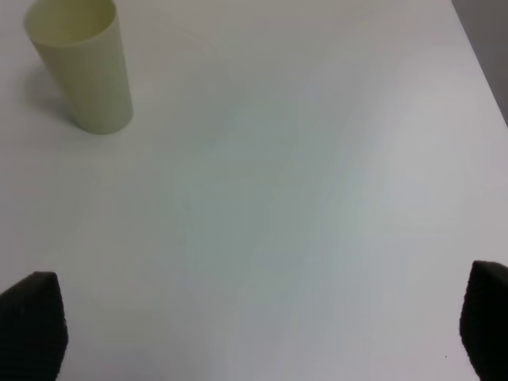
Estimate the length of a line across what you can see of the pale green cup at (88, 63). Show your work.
True size ≈ 5.9 cm
Endpoints: (49, 70), (124, 58)
Size in the image = sqrt((124 - 49)^2 + (70 - 58)^2) = 76 px
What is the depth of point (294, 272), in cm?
38.6
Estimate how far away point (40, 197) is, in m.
0.41
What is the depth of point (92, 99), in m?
0.42
